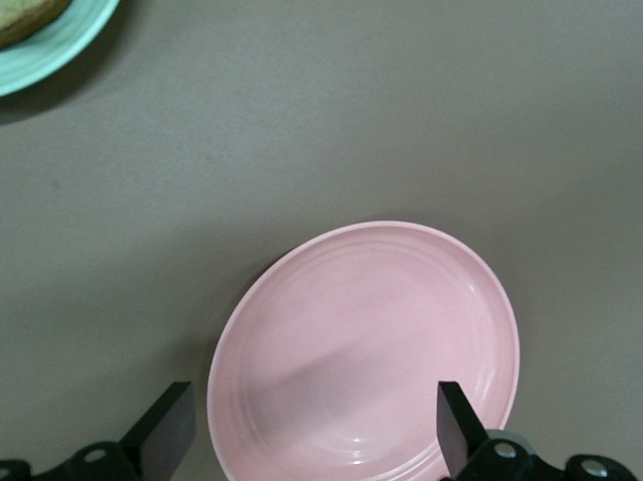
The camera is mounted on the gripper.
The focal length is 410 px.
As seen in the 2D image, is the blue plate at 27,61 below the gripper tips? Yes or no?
no

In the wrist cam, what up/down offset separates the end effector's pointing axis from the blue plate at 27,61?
up 14.0 centimetres

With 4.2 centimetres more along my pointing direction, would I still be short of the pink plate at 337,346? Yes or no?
yes

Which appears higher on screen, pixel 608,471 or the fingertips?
the fingertips

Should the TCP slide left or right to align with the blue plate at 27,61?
left

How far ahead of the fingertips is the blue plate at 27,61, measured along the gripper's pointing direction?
roughly 3.7 centimetres

